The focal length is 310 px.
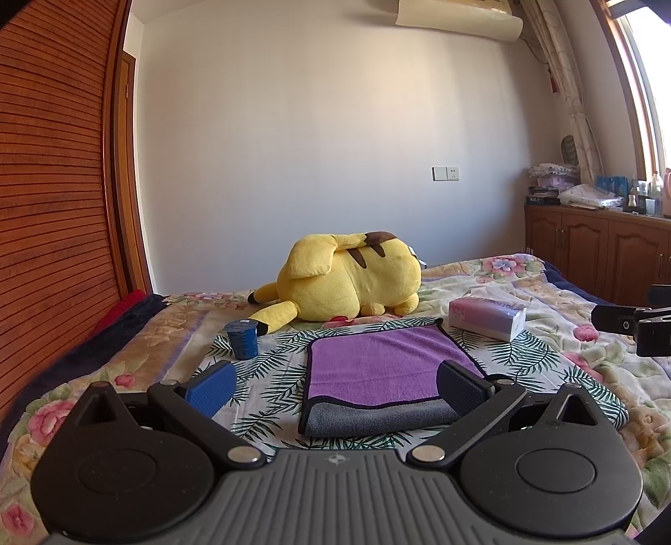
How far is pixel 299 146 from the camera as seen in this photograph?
5.362 ft

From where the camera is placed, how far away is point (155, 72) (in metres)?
1.408

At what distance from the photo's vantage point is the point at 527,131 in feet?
5.294

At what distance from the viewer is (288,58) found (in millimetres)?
1471

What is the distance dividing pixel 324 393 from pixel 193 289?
166.9 cm

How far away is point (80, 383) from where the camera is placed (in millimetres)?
409

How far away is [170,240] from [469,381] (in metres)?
2.001

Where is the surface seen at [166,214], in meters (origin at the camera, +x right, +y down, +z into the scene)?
(-1.073, -0.472, 1.688)

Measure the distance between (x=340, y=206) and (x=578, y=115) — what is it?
1616mm

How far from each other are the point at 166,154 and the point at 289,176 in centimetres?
81.2

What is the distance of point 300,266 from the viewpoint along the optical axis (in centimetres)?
73.7

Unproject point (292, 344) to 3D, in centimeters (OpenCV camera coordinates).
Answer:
(-9.5, 11.0, 62.8)

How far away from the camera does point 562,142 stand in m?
1.582

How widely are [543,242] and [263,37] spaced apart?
2149mm

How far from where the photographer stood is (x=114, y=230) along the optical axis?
30.02 inches

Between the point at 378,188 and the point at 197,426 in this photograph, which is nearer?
the point at 197,426

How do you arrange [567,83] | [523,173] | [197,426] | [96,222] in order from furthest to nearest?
[523,173]
[567,83]
[96,222]
[197,426]

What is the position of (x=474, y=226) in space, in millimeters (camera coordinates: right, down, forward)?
(841, -397, 1788)

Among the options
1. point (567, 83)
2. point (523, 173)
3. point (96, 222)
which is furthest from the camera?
point (523, 173)

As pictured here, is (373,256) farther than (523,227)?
No

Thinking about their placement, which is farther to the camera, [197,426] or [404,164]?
[404,164]

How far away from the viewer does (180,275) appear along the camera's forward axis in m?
1.806

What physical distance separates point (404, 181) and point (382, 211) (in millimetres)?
226
